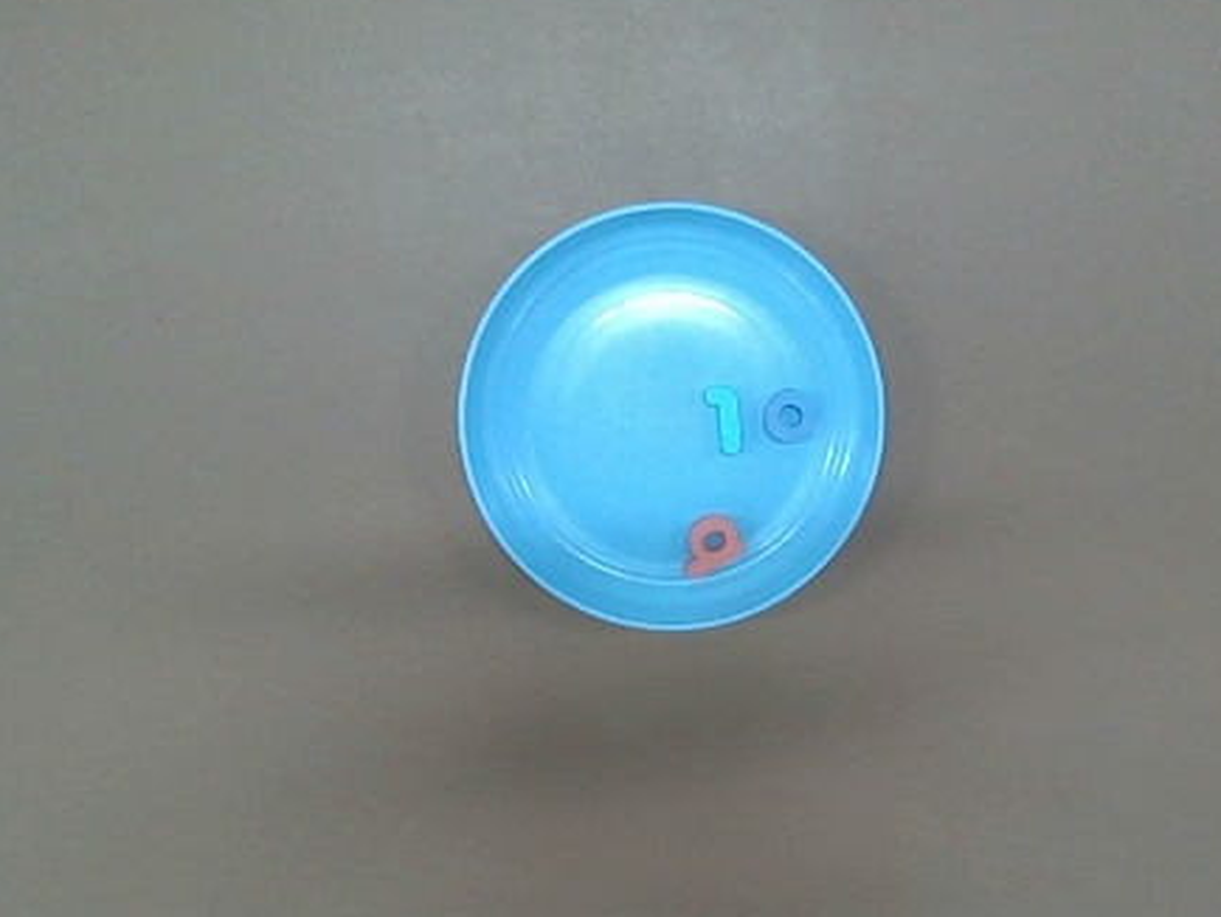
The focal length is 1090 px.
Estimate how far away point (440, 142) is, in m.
0.493
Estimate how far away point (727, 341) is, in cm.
51.6
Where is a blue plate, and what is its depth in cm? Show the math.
Location: (673, 378)
Edges: (459, 417), (881, 417)
Size in the image = 881 - 459 = 422 px
Physical size: about 19.6 cm
Depth = focal length * physical size / size in the image = 1090 * 19.6 / 422 = 50.6 cm
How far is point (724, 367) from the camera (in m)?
0.520
